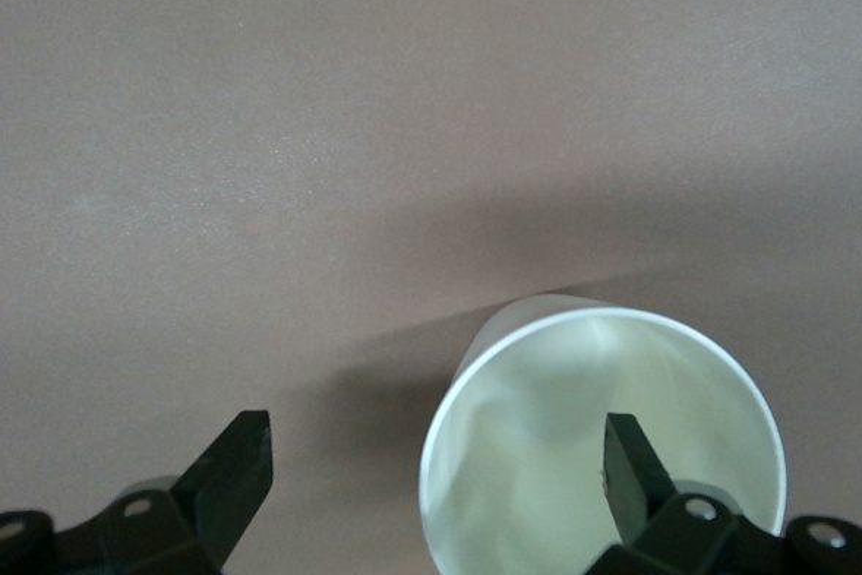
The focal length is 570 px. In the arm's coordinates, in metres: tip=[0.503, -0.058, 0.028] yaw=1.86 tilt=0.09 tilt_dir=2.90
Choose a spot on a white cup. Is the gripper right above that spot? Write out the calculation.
White cup: at (512, 498)
Spot straight below the gripper: (437, 444)
Offset right in the image ~ 0.023 m
Offset up in the image ~ -0.024 m
Image right, in the arm's axes = (cos(yaw), sin(yaw)) = (cos(1.86), sin(1.86)) = (-0.285, 0.958)
Image up, in the arm's axes = (-sin(yaw), cos(yaw)) = (-0.958, -0.285)
Move = offset right * image right + offset up * image up = 0.023 * (-0.285, 0.958) + (-0.024) * (-0.958, -0.285) = (0.016, 0.029) m
Goal = tip + move = (0.503, -0.058) + (0.016, 0.029) = (0.519, -0.029) m
Distance to move = sqrt(0.016**2 + 0.029**2) = 0.033 m
Lined up (within 0.02 m)? 0.033 >= 0.02, so no
